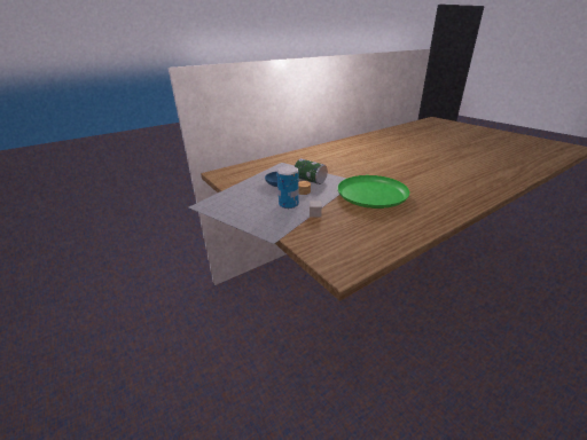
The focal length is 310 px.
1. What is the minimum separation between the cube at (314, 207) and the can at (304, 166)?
180 millimetres.
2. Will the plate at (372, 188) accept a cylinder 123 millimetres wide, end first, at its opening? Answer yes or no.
Yes.
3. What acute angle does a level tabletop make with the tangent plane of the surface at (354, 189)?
1°.
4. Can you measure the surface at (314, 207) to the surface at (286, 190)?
106 millimetres.
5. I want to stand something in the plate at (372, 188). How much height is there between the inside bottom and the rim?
20 millimetres.
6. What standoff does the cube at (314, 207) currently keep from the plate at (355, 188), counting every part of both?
89 millimetres.
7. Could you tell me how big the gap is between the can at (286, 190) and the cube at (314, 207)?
50 millimetres.
